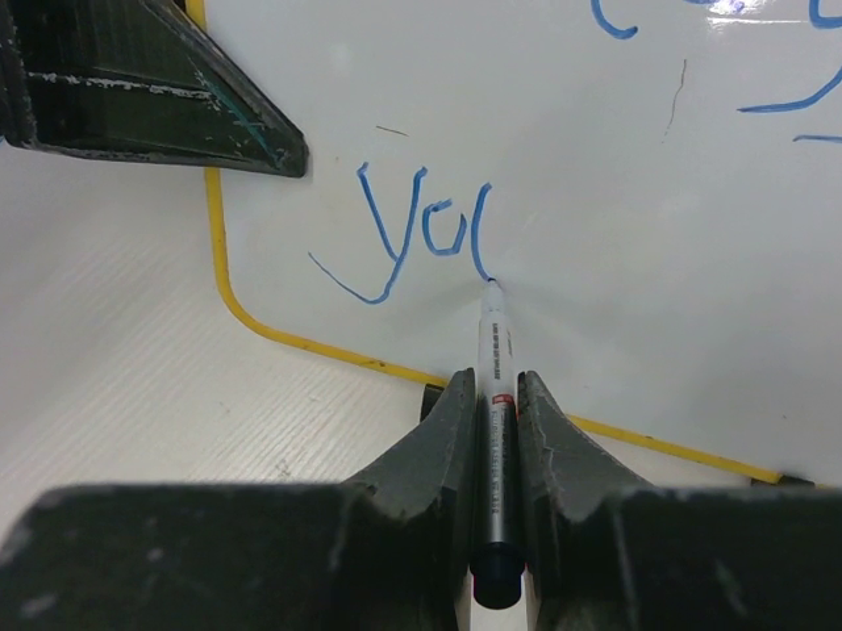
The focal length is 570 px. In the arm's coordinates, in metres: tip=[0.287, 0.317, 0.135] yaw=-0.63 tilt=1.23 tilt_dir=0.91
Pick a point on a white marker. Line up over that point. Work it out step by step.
White marker: pixel (494, 352)
Where the gripper would land: (498, 381)
Gap right in the picture ≈ -0.001 m
Gap up in the picture ≈ 0.009 m
Picture right, in the arm's axes = (cos(yaw), sin(yaw)) = (cos(-0.63), sin(-0.63)) = (0.808, -0.589)
Picture up, in the arm's axes = (-sin(yaw), cos(yaw)) = (0.589, 0.808)
Move = gap right × picture right + gap up × picture up = -0.001 × (0.808, -0.589) + 0.009 × (0.589, 0.808) = (0.004, 0.008) m
New position = tip + move = (0.287, 0.317) + (0.004, 0.008) = (0.291, 0.325) m
Distance to move = √(0.004² + 0.008²) = 0.009 m
Lined up before moving (within 0.02 m)? 0.009 < 0.02, so yes
